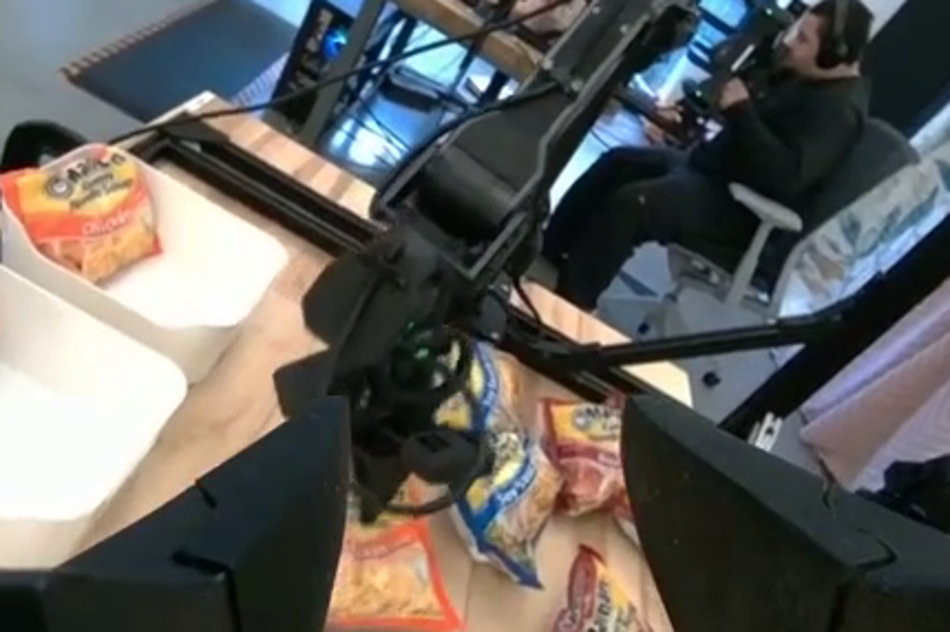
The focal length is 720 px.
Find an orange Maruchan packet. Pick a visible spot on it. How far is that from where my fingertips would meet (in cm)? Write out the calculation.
Where the fingertips would meet: at (486, 429), depth: about 11.0 cm
Orange Maruchan packet: at (76, 199), depth: about 54.6 cm
Forward = object depth - fingertip depth = 54.6 - 11.0 = 43.6 cm
Right of the fingertips: about -27.5 cm
Down from the fingertips: about -9.9 cm
Total distance = sqrt(forward^2 + right^2 + down^2) = sqrt(43.6^2 + (-27.5)^2 + (-9.9)^2) = 52.5 cm
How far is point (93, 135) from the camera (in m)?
2.02
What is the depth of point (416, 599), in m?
0.52
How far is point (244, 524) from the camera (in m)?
0.07
